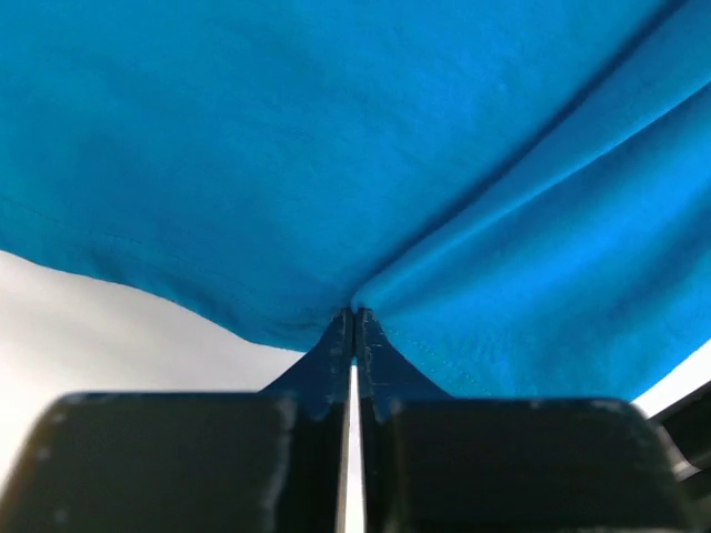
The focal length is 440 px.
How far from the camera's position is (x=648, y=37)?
110 mm

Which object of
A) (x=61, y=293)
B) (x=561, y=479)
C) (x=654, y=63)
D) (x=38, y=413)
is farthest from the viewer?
(x=38, y=413)

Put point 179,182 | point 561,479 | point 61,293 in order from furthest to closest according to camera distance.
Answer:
point 61,293 → point 179,182 → point 561,479

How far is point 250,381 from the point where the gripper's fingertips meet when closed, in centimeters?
6.0

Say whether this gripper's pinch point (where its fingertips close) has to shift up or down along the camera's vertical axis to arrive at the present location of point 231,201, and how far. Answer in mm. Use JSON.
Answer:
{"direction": "up", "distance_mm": 38}

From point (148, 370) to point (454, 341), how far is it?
0.12m

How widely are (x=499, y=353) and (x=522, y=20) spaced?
0.11 metres

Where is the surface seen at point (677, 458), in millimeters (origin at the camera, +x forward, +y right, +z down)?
(200, 147, 90)

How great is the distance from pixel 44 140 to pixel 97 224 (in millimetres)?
28

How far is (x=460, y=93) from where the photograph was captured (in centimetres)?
11.7

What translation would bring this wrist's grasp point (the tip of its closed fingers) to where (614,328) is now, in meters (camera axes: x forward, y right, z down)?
(0.002, 0.091, 0.004)

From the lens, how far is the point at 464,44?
0.364ft

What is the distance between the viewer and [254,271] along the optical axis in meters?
0.14

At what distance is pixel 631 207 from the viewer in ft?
0.42

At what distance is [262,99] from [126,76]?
37 mm

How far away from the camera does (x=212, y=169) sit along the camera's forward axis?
0.428ft

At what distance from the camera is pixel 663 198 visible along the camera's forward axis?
0.419ft

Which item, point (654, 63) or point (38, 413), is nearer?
point (654, 63)

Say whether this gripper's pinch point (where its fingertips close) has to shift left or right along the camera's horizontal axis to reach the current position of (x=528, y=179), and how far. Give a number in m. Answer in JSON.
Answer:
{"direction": "right", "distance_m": 0.050}

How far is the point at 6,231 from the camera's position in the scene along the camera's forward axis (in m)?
0.14

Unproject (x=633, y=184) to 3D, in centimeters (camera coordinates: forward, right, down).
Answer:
(12.6, 8.0, -2.3)

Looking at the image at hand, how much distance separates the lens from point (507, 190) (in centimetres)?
12.7

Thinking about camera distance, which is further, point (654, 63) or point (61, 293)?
point (61, 293)

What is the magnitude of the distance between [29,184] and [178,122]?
53 mm

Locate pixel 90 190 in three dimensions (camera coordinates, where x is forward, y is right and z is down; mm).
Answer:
(134, -84, -23)

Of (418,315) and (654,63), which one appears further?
(418,315)
